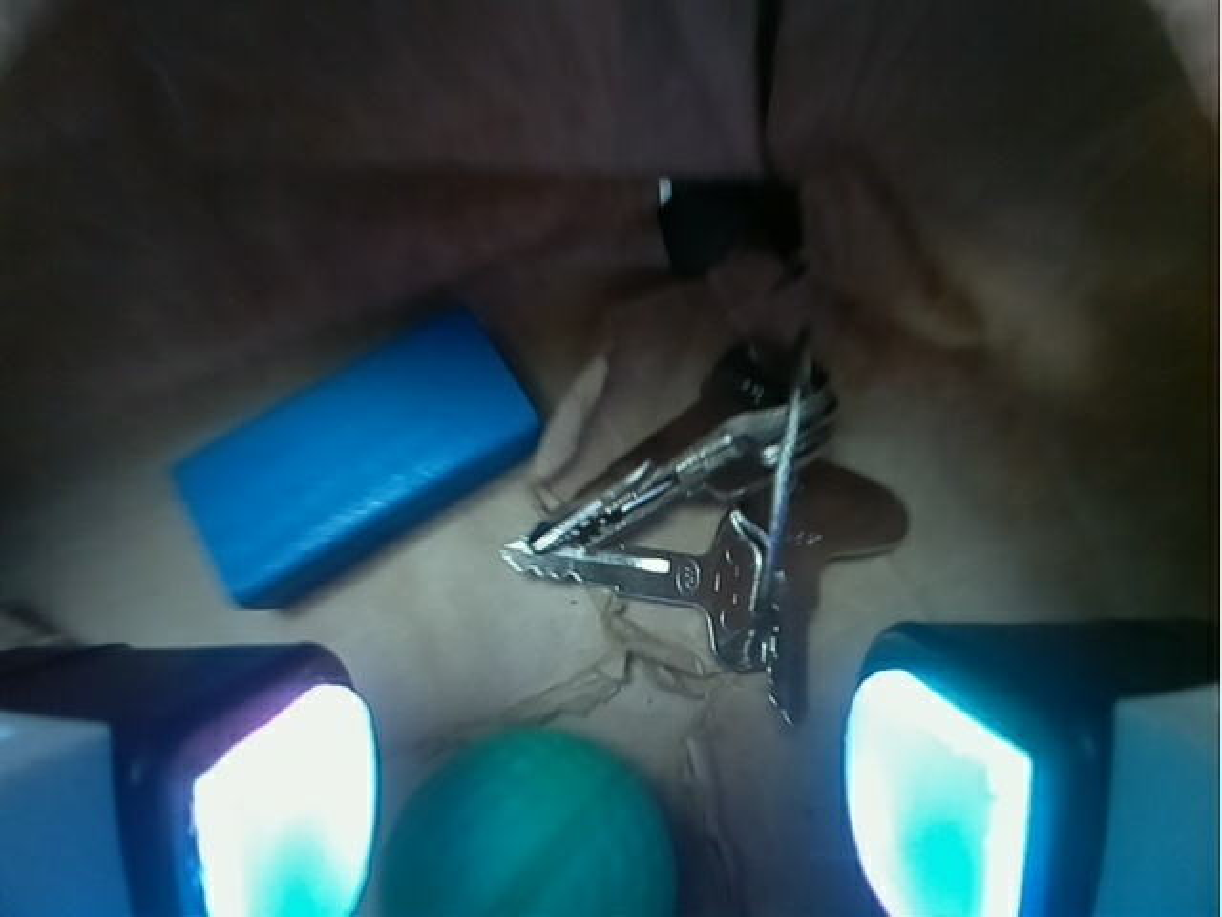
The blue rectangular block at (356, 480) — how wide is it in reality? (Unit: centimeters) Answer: 3.2 cm
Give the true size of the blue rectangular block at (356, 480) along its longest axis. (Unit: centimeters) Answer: 6.2 cm
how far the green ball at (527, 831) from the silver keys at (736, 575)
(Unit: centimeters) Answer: 5.8 cm
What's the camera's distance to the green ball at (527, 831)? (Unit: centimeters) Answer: 7.8 cm
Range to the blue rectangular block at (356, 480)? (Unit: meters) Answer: 0.110 m
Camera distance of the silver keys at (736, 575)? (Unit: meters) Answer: 0.116 m
